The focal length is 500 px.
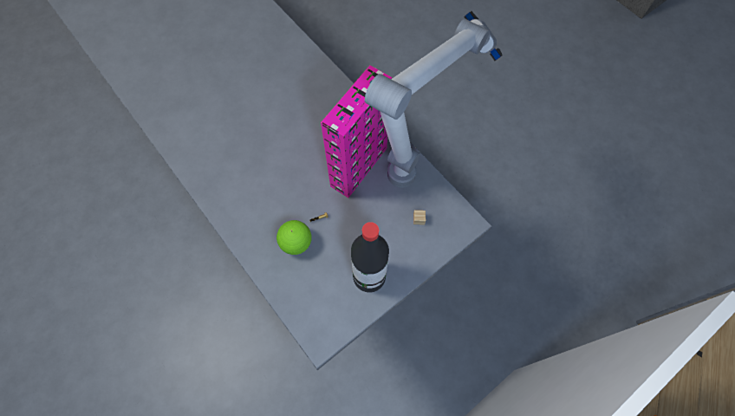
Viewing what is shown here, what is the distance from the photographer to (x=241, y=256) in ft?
3.85

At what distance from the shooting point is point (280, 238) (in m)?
1.13

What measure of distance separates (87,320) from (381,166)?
4.352ft

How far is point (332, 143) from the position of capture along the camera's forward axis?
102.9 cm

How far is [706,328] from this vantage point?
2.297 feet

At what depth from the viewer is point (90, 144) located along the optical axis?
84.52 inches

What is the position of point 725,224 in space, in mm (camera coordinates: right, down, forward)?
(1439, 65, 2010)

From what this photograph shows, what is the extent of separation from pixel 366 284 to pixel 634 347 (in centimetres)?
51.8

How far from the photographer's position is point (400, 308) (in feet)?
6.14

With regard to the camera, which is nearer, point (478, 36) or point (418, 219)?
point (478, 36)

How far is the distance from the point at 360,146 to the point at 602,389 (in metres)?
0.65

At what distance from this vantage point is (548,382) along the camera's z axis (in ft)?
3.76

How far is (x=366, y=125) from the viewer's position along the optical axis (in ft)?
3.44

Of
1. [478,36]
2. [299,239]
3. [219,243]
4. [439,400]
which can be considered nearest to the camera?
[478,36]

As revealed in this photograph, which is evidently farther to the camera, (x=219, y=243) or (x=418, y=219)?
(x=219, y=243)

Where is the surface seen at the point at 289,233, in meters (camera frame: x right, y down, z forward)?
(-0.176, 0.057, 1.120)

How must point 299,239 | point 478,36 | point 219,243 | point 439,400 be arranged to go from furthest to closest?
point 219,243, point 439,400, point 299,239, point 478,36

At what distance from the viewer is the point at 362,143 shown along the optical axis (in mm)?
1096

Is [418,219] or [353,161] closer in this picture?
[353,161]

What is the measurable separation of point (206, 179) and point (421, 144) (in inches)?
44.08

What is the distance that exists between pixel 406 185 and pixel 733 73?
2.01 metres

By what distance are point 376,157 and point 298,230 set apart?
0.28 m

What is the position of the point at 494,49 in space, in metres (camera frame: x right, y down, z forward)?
(0.308, -0.384, 1.212)
